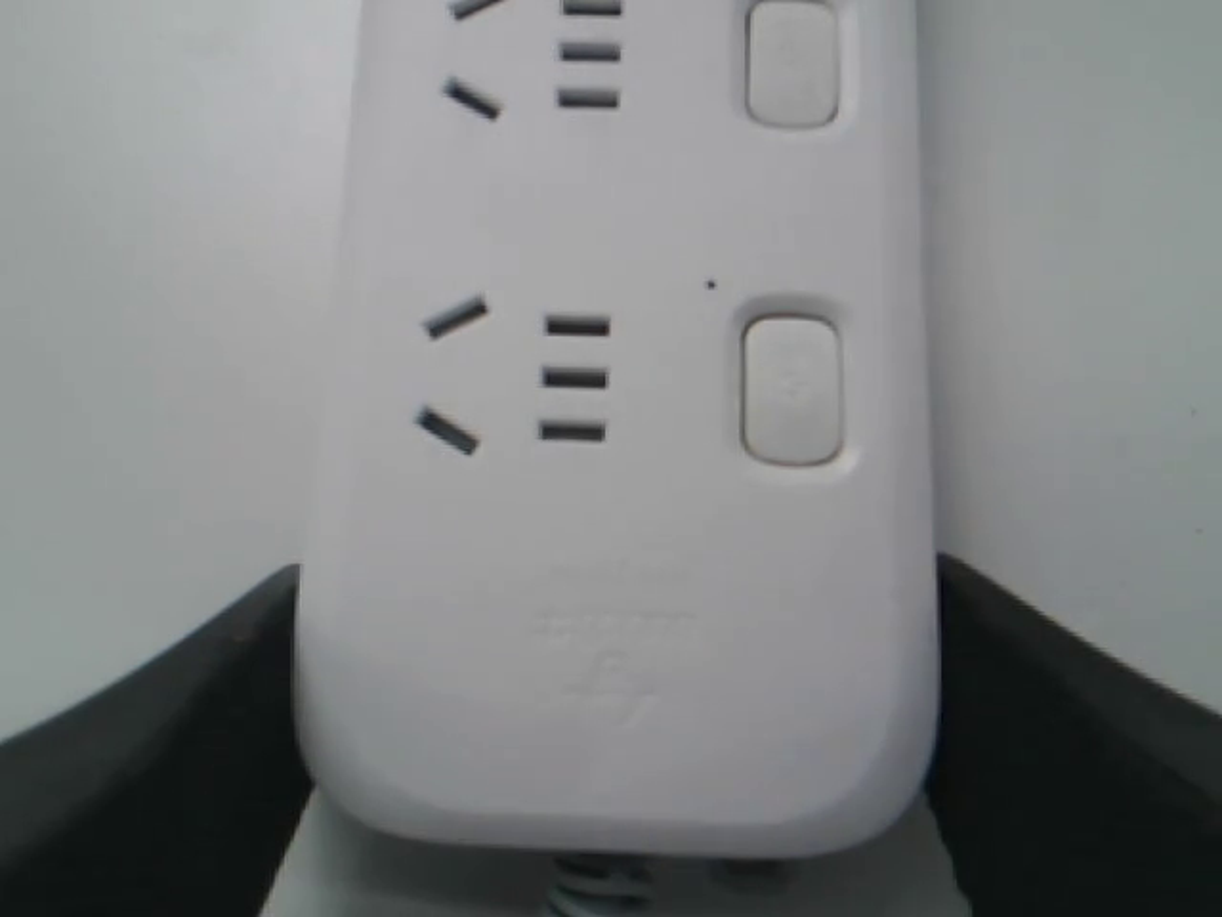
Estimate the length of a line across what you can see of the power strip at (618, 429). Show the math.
Physical size ~ 6.5 cm
Opposite edges: (331, 429), (928, 429)
Apparent size = 928 - 331 = 597 px
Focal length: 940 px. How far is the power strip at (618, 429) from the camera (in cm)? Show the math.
Depth = focal length * physical size / apparent size = 940 * 6.5 / 597 = 10.2 cm
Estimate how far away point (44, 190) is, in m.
0.150
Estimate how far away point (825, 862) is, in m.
0.123
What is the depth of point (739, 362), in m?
0.103
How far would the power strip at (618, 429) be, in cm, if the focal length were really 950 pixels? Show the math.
Depth = focal length * physical size / apparent size = 950 * 6.5 / 597 = 10.3 cm
